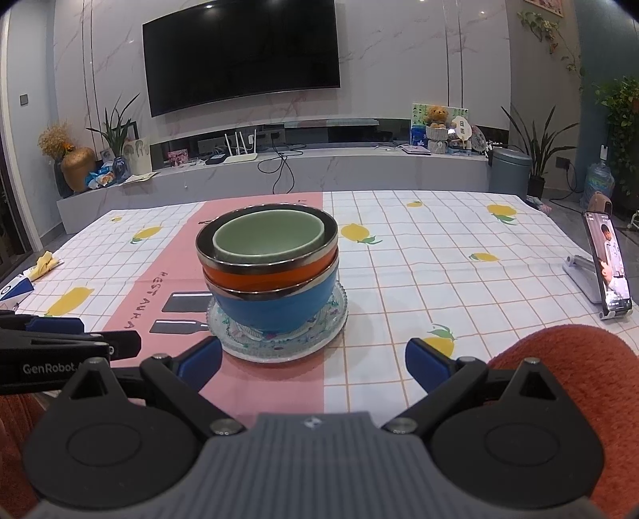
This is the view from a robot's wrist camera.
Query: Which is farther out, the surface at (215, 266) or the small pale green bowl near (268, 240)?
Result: The small pale green bowl near (268, 240).
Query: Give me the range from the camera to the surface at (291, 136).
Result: Roughly 1.727 m.
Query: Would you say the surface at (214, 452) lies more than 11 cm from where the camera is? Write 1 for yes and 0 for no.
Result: 0
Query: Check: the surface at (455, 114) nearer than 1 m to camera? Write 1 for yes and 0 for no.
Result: 0
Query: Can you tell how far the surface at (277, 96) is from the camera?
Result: Roughly 1.572 m.
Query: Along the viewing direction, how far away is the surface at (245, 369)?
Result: Roughly 0.268 m.
